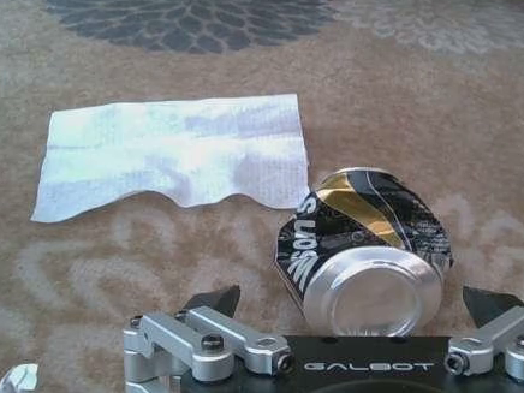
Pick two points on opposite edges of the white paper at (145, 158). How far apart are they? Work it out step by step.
Physical size ≈ 18.4 cm
Edges: (41, 165), (305, 149)
Size in pixels = √((305 - 41)² + (165 - 149)²) = 264 px
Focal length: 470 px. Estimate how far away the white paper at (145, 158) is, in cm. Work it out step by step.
Depth = focal length × physical size / size in pixels = 470 × 18.4 / 264 = 32.8 cm
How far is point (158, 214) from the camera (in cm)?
30.2
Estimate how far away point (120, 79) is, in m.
0.440
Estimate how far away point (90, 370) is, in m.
0.219
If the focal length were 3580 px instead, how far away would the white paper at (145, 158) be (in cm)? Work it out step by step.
Depth = focal length × physical size / size in pixels = 3580 × 18.4 / 264 = 249.5 cm
